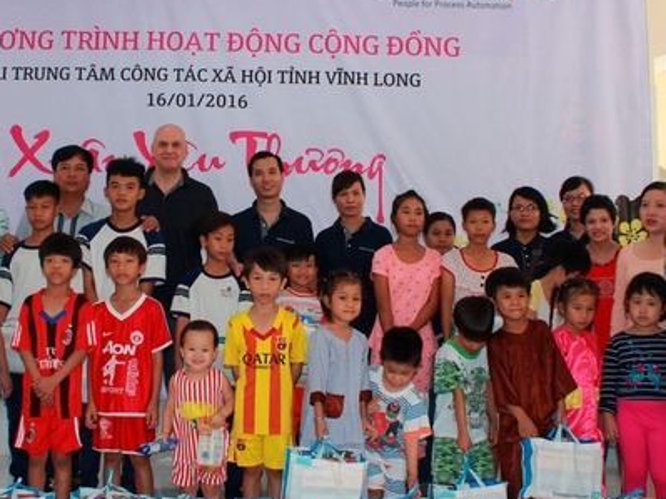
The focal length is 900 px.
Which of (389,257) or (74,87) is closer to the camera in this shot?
(389,257)

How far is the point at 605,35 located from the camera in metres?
5.12

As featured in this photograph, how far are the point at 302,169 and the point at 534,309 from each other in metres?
1.80

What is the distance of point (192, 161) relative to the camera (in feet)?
16.1

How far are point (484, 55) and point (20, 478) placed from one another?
3290mm

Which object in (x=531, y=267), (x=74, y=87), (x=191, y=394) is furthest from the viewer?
(x=74, y=87)

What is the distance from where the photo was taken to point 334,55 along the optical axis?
500cm

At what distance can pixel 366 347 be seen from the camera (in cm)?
316

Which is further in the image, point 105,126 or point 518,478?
point 105,126

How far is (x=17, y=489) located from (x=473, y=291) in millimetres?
1858

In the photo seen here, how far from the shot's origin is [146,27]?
4.95 m

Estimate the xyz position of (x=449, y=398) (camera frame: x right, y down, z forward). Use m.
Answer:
(0.41, 0.53, 3.21)

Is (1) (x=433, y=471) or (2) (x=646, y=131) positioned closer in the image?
(1) (x=433, y=471)

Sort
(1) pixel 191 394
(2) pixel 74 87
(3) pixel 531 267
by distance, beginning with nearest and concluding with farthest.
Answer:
(1) pixel 191 394 < (3) pixel 531 267 < (2) pixel 74 87

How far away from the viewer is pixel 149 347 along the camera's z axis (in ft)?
10.3

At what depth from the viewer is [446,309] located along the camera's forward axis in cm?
356

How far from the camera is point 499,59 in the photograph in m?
5.06

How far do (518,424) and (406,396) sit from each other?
1.34 ft

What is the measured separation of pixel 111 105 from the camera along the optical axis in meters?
4.90

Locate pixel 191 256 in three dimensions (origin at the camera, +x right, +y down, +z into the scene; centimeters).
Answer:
(-60, 3, 376)

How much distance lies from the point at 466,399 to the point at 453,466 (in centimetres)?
24

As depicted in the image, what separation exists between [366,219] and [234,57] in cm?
165

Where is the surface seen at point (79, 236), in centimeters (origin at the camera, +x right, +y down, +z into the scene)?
(-103, -5, 358)
